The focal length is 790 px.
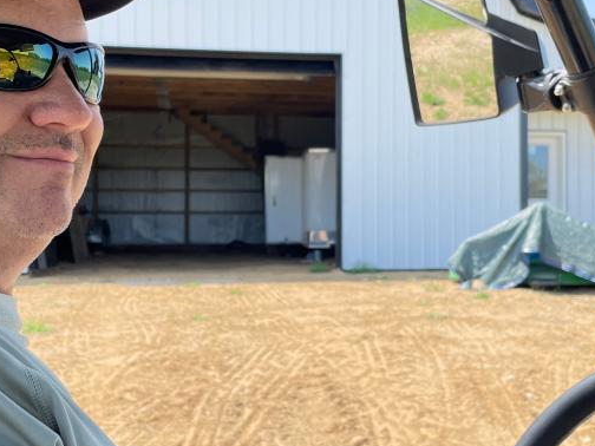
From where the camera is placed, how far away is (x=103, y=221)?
21.7m

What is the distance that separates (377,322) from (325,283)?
388 cm

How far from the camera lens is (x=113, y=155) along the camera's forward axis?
2302 cm

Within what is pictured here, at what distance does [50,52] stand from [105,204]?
22182mm

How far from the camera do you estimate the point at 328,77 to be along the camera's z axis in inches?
576

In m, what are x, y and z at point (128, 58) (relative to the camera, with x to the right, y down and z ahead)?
(-2.98, -2.90, 13.81)

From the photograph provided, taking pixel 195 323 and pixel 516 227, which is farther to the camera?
pixel 516 227

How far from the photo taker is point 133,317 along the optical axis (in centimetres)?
925

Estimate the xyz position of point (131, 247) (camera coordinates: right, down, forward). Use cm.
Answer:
(-482, 70, 2292)

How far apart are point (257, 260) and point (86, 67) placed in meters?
16.8

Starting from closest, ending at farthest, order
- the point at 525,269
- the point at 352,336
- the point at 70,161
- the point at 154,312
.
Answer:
1. the point at 70,161
2. the point at 352,336
3. the point at 154,312
4. the point at 525,269

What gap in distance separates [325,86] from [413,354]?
36.8 feet

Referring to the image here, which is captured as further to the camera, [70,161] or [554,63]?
[554,63]

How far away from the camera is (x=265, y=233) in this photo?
2151cm

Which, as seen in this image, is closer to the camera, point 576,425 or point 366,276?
point 576,425

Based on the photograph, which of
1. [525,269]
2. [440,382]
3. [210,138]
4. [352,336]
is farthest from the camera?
[210,138]

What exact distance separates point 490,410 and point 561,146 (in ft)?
38.1

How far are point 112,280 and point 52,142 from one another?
41.1 ft

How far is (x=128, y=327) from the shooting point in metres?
8.59

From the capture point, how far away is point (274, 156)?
1958 cm

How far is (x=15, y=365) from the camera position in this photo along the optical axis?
110 centimetres

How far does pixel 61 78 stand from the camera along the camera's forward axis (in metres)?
1.49

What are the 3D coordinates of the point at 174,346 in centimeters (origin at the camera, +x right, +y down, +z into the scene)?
(-117, 117, 752)
